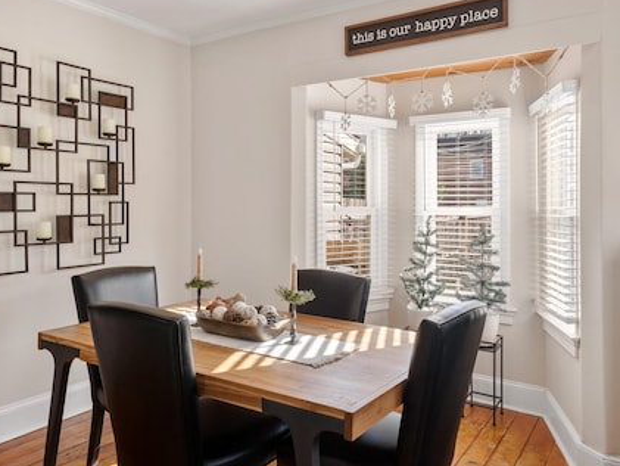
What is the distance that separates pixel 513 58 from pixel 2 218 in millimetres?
3134

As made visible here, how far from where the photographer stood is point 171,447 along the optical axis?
69.7 inches

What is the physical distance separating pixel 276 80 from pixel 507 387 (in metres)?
2.62

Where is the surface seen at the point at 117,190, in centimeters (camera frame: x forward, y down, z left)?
(365, -29, 131)

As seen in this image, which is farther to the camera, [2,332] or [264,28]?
[264,28]

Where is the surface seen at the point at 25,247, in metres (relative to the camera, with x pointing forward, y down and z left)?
(3.16, 0.08, 1.66)

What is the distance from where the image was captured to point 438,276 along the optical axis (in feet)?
13.1

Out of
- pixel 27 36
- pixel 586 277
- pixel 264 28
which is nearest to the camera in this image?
pixel 586 277

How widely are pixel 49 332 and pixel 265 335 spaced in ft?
3.26

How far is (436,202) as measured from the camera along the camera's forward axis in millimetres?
4020

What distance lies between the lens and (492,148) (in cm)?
377

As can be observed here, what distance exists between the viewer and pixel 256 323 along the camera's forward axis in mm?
2296

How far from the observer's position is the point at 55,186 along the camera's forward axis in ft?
10.8

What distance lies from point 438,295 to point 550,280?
2.64 ft

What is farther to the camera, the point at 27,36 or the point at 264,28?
the point at 264,28

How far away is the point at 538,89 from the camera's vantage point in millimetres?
3534

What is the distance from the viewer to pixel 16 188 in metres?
3.10

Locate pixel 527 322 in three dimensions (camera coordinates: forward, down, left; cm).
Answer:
(361, 59, -146)

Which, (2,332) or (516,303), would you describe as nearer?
(2,332)

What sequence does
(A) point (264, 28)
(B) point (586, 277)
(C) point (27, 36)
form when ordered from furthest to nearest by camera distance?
1. (A) point (264, 28)
2. (C) point (27, 36)
3. (B) point (586, 277)

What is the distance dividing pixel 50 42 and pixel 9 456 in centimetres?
239

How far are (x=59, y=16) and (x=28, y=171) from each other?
39.2 inches

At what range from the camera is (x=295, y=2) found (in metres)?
3.39
